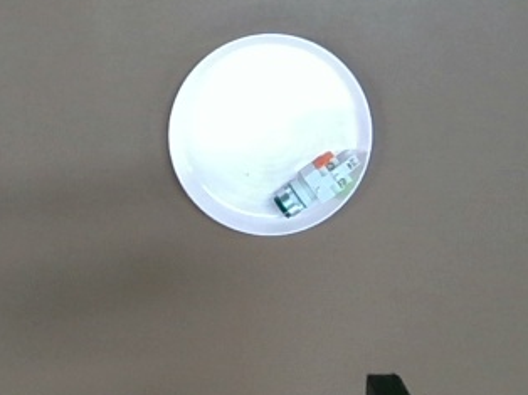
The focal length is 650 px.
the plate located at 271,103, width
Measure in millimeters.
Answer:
185mm.
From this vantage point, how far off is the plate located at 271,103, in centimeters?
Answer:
59.9cm.
